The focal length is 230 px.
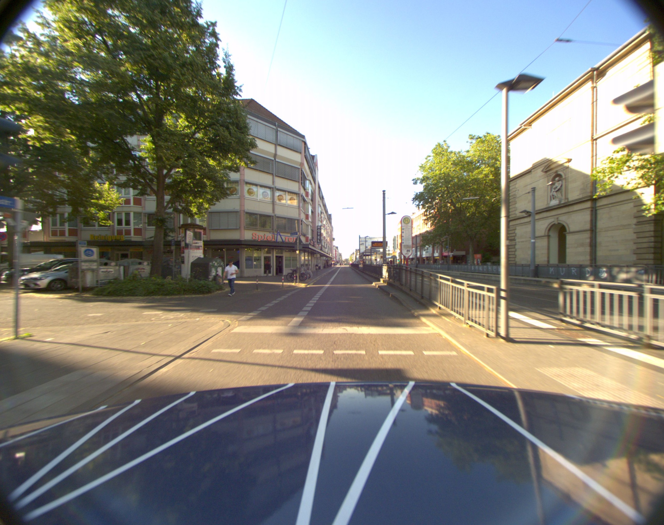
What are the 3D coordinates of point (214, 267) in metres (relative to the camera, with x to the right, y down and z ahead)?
(-7.30, 0.13, 14.36)

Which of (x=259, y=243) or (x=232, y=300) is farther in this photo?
(x=259, y=243)

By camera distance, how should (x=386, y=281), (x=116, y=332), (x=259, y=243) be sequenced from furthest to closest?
1. (x=259, y=243)
2. (x=386, y=281)
3. (x=116, y=332)

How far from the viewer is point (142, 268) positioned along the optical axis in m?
13.3

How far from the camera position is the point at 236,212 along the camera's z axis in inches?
887

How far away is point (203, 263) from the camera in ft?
46.0

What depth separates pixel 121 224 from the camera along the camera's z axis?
88.9 ft

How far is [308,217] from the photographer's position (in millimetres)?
31395

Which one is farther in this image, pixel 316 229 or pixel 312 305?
pixel 316 229

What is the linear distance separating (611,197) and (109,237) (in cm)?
4176

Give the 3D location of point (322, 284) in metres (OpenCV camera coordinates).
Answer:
(-0.85, 1.51, 17.88)

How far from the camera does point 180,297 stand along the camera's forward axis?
10675mm

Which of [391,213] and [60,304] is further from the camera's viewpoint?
[391,213]

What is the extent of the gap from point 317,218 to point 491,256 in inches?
1296

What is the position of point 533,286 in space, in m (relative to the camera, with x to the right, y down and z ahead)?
(11.38, 1.24, 13.28)

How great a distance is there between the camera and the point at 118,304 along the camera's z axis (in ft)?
30.1

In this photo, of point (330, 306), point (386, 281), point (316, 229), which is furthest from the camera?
point (316, 229)

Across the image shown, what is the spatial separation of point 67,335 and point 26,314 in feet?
13.4

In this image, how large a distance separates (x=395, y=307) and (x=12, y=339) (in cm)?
906

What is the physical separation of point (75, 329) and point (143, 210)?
2243 cm

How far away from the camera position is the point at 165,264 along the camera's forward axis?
16.2 meters

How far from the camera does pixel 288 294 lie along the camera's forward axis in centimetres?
1203

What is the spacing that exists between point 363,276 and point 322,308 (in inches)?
649
